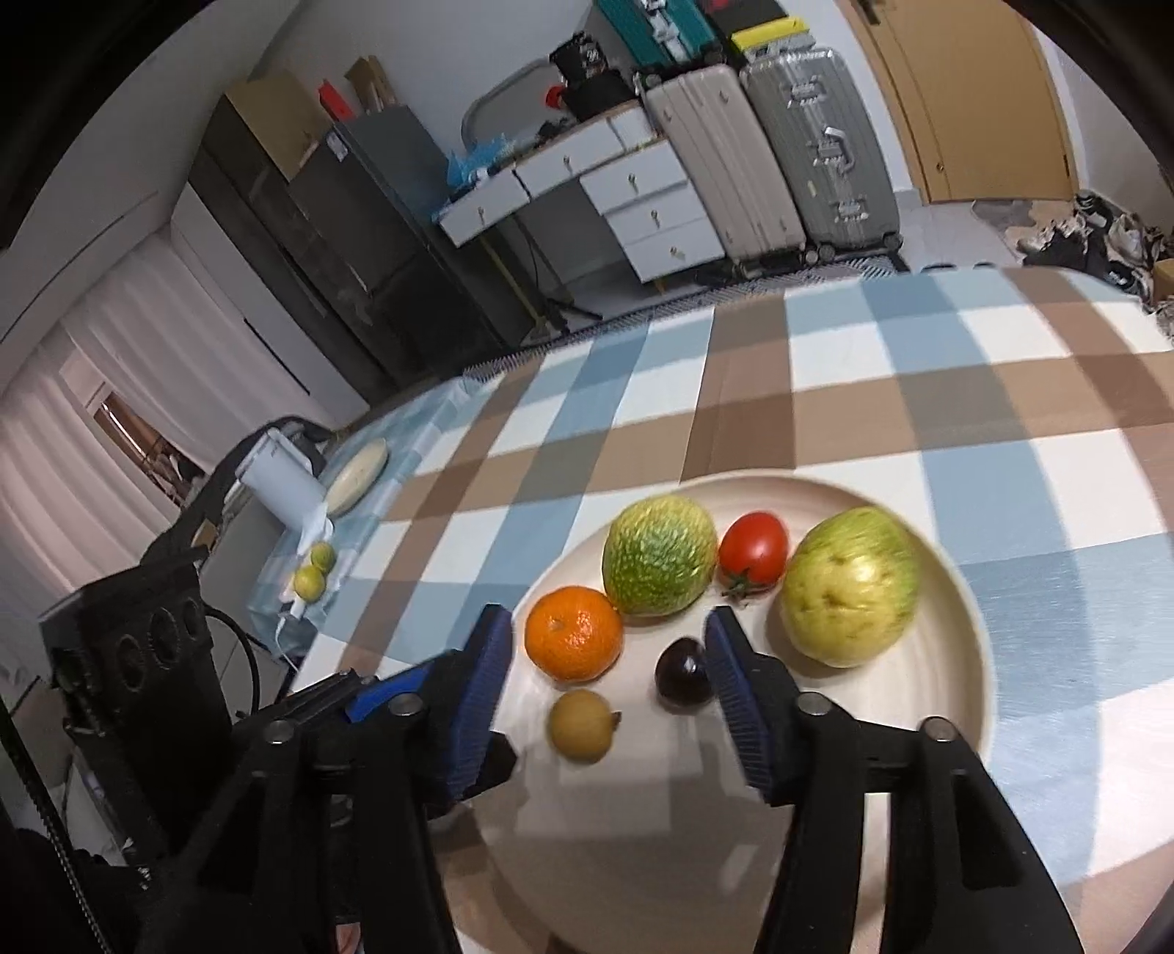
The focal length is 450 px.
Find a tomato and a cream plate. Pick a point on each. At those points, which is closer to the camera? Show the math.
Tomato: at (754, 549), depth ≈ 16.8 cm
Cream plate: at (962, 588), depth ≈ 11.0 cm
Depths: 11.0 < 16.8
Closer: cream plate
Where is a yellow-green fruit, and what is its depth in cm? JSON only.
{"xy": [852, 588], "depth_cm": 11.6}
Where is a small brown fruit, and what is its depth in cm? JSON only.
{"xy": [580, 727], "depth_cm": 15.2}
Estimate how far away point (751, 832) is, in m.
0.12
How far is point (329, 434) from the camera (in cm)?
169.8
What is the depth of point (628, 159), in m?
1.18
